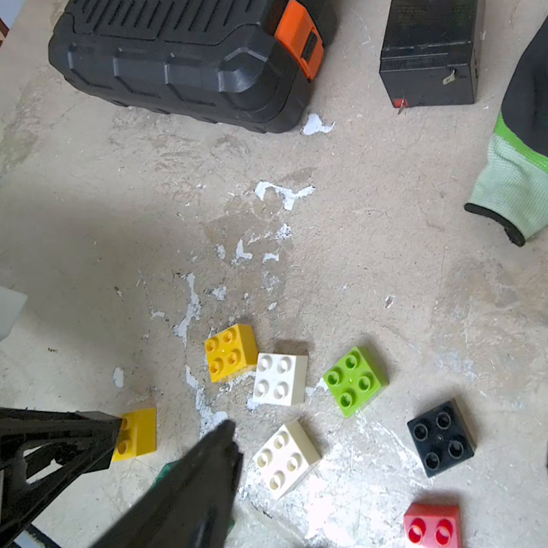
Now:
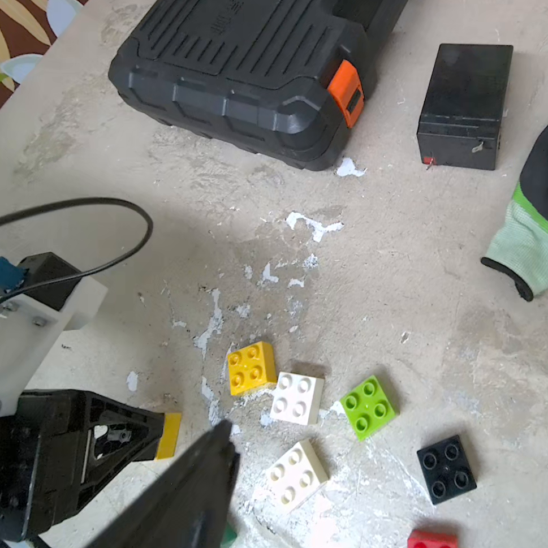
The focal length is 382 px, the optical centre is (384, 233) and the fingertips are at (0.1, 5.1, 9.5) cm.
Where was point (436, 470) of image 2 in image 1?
[428, 441]
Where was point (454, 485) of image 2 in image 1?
[449, 455]
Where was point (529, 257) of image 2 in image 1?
[517, 196]
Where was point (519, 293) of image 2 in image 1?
[509, 239]
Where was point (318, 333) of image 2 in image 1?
[297, 308]
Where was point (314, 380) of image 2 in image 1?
[295, 359]
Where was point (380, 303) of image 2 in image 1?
[360, 268]
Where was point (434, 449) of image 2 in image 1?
[425, 419]
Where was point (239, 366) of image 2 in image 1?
[217, 351]
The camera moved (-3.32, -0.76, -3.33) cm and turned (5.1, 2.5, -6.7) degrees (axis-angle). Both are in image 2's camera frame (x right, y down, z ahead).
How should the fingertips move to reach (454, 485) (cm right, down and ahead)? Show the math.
In image 1: (449, 455)
Lens distortion: small
With the camera's turn undone = (449, 455) rotated by (-5.1, -2.5, 6.7) degrees = (406, 507)
Parallax in x = 406 - 454 = -48 px
Pixels from centre = 406 - 384 = 22 px
Depth = (focal length × move right - pixels from centre × move ahead) / parallax = (382 × (-3.32) - 22 × (-3.33)) / (-48) = (-1268.24 - (-73.26)) / (-48) = -1194.98 / (-48) = 24.9 cm
Right of the camera ≈ 4.6 cm
Down from the camera ≈ 15.3 cm
From the fingertips = (right, down, depth) - fingertips = (4.6, 15.3, 24.9) - (0.1, 5.1, 9.5) = (4.5, 10.2, 15.4) cm
Between the fingers? no
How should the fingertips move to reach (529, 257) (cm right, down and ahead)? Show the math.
In image 1: (517, 196)
Lens distortion: small
With the camera's turn undone = (517, 196) rotated by (-5.1, -2.5, 6.7) degrees = (500, 245)
Parallax in x = 500 - 529 = -29 px
Pixels from centre = 500 - 384 = 116 px
Depth = (focal length × move right - pixels from centre × move ahead) / parallax = (382 × (-3.32) - 116 × (-3.33)) / (-29) = (-1268.24 - (-386.28)) / (-29) = -881.96 / (-29) = 30.4 cm
Right of the camera = (x - centre x) × depth / focal length = (529 - 384) × 30.4 / 382 = 11.5 cm
Down from the camera = (y - centre y) × depth / focal length = (257 - 233) × 30.4 / 382 = 1.9 cm
From the fingertips = (right, down, depth) - fingertips = (11.5, 1.9, 30.4) - (0.1, 5.1, 9.5) = (11.4, -3.2, 20.9) cm
Between the fingers? no
